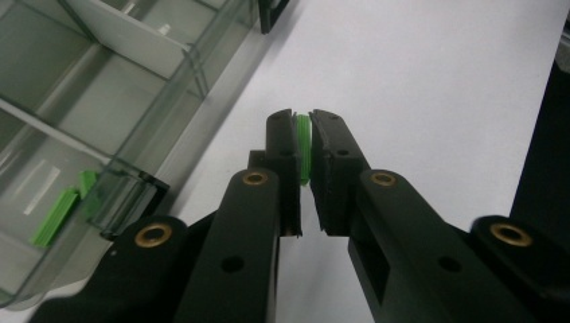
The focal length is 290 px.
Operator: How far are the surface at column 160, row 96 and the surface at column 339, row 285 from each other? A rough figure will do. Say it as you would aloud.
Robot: Eleven centimetres.
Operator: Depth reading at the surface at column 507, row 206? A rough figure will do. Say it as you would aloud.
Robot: Fifteen centimetres.
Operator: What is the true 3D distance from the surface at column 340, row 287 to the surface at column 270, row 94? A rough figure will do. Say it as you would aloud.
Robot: Ten centimetres.
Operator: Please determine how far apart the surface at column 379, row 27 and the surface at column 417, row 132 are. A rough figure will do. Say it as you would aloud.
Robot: Seven centimetres.
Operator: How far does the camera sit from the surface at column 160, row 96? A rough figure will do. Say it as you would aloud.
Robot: Ten centimetres.
